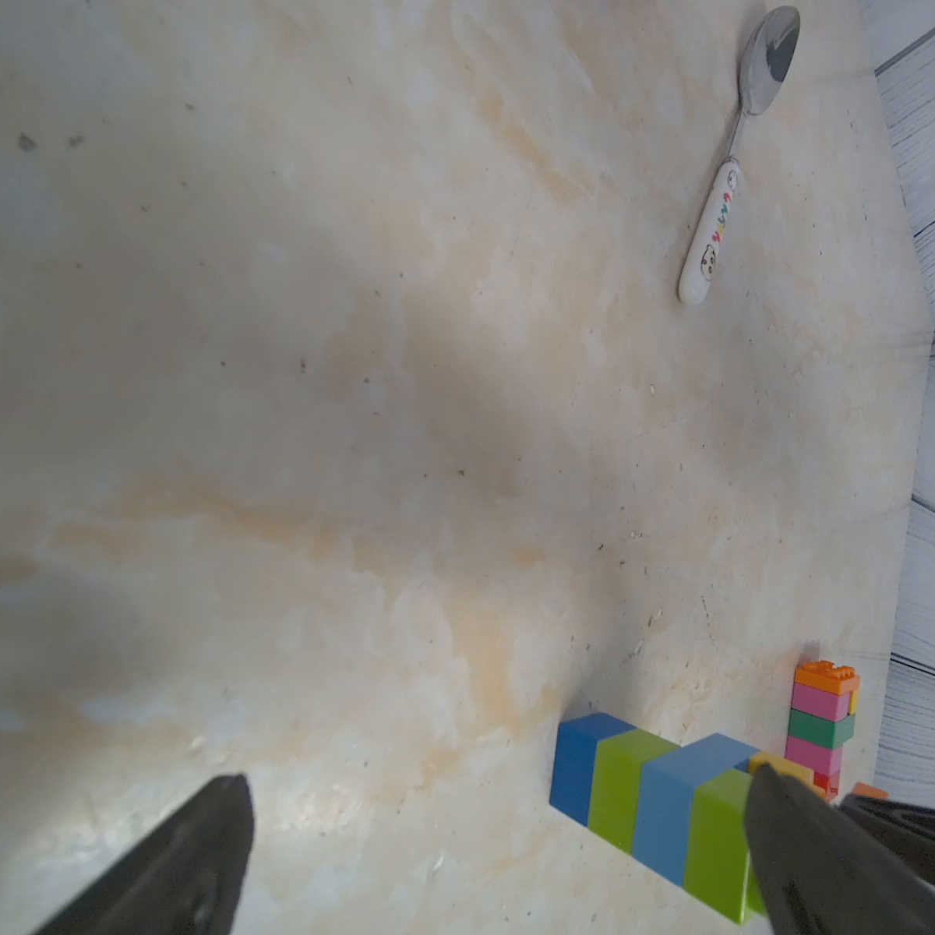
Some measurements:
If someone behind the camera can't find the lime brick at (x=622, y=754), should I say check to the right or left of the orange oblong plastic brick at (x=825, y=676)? left
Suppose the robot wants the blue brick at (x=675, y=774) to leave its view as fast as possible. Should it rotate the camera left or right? left
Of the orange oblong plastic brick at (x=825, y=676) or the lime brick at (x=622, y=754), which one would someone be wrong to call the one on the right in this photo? the lime brick
